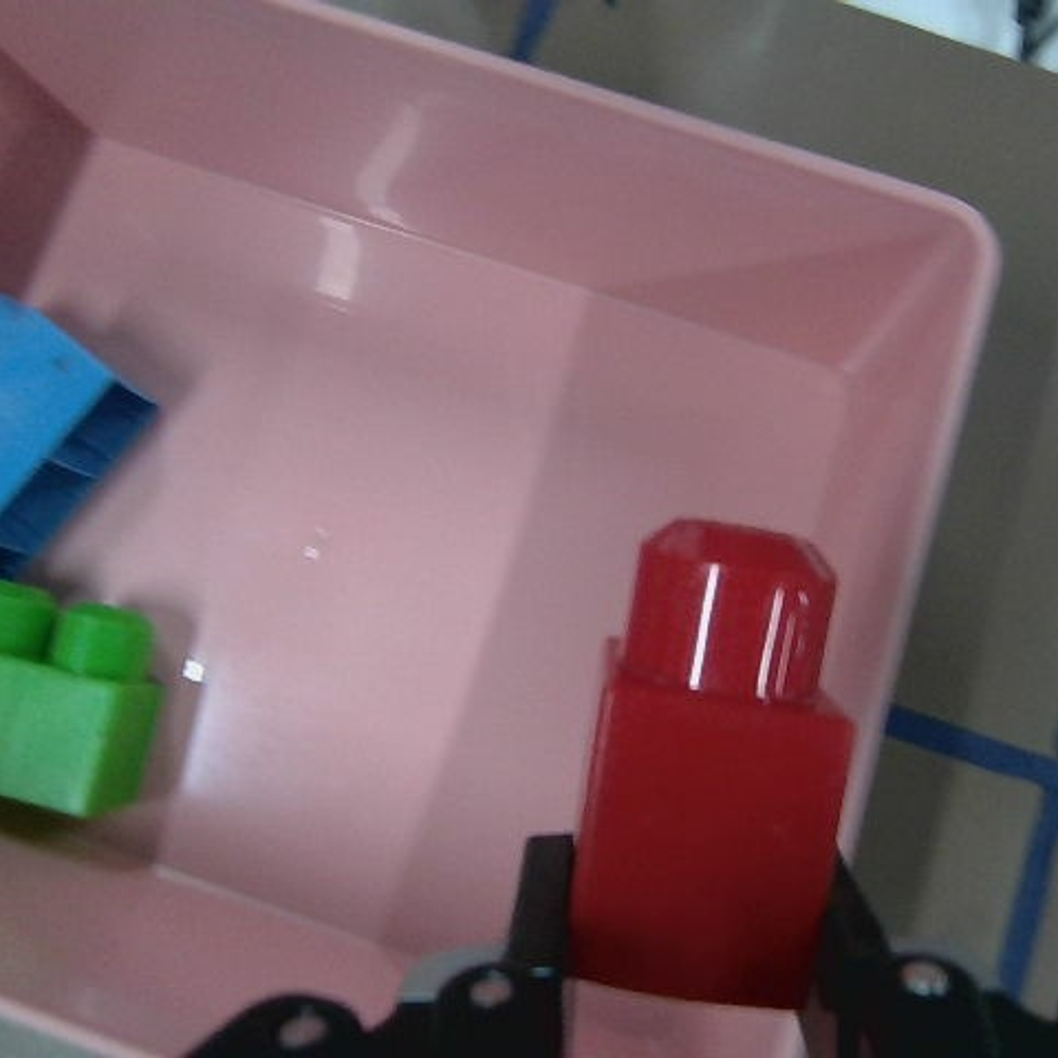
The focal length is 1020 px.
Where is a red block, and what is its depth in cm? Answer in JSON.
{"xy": [708, 838], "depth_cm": 12.8}
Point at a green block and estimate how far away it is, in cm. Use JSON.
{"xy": [31, 706], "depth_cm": 29.5}
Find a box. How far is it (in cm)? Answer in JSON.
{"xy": [468, 318], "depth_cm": 34.6}
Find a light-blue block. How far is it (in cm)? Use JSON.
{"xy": [7, 441], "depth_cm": 30.3}
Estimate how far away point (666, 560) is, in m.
0.14
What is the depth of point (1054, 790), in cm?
32.5
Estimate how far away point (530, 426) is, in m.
0.34
